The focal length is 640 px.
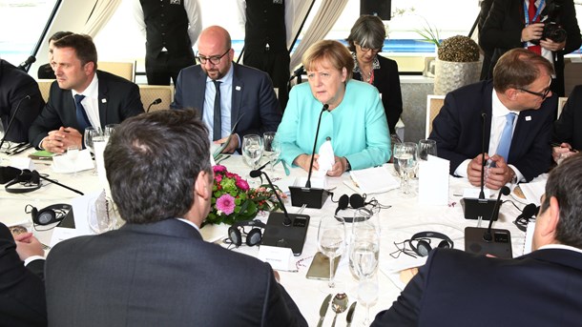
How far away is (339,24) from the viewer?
22.7ft

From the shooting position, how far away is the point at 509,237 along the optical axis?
2.16 m

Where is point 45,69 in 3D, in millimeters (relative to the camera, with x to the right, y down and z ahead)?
(-2154, -828, 5621)

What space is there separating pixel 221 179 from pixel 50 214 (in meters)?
0.68

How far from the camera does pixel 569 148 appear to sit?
3.22 m

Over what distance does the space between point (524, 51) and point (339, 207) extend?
1298 mm

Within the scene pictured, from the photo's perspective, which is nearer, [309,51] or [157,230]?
[157,230]

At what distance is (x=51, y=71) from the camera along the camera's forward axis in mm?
5602

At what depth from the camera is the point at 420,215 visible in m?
2.51

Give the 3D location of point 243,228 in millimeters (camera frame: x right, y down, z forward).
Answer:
(-175, 240, 2369)

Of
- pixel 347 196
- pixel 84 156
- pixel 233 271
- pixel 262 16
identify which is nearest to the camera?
pixel 233 271

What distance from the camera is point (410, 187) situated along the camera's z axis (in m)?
2.78

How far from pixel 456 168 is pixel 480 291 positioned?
1817 millimetres

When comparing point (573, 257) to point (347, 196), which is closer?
point (573, 257)

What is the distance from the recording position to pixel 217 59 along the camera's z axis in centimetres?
385

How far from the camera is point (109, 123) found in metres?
3.88

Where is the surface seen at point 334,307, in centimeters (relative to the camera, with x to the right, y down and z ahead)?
(12, 41, 181)

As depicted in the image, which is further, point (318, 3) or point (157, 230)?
point (318, 3)

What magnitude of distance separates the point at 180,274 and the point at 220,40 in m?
2.71

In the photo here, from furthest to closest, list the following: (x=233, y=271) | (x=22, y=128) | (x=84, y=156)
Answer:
(x=22, y=128) > (x=84, y=156) > (x=233, y=271)

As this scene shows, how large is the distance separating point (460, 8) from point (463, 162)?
4436mm

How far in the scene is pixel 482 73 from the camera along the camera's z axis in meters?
5.47

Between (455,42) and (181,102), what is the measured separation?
111 inches
